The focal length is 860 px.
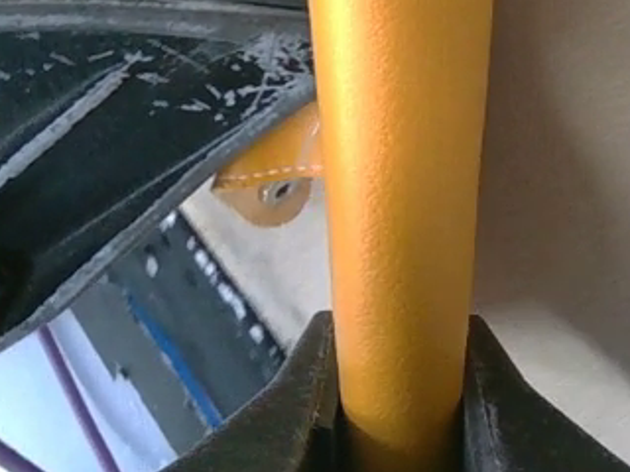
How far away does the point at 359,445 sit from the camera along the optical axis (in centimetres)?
10.2

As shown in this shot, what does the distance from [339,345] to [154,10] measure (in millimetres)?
67

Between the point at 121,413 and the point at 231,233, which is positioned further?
the point at 121,413

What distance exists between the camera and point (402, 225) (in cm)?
8.8

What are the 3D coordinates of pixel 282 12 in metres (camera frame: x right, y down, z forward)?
(-0.005, -0.037, 0.145)

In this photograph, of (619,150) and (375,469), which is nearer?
(375,469)

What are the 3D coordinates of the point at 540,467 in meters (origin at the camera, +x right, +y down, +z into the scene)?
(0.022, 0.022, 0.079)

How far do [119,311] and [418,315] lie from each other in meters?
0.264

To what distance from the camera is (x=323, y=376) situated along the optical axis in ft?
0.365

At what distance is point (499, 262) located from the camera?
0.522ft

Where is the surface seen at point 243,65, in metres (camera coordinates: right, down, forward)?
(-0.012, -0.029, 0.147)

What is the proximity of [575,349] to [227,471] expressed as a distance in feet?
0.287

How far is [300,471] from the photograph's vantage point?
82 mm

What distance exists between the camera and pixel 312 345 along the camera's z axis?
0.125 m

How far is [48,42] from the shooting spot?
0.457 feet

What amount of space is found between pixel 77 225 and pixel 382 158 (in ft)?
0.292

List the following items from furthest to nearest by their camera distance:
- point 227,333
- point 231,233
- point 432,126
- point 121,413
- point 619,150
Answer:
point 121,413, point 227,333, point 231,233, point 619,150, point 432,126

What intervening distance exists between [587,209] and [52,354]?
0.358 m

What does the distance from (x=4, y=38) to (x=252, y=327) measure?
5.40 inches

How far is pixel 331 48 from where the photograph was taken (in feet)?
0.276

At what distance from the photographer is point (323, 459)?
85 mm

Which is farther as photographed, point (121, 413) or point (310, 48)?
point (121, 413)

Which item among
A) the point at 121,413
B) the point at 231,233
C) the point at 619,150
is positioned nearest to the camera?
the point at 619,150
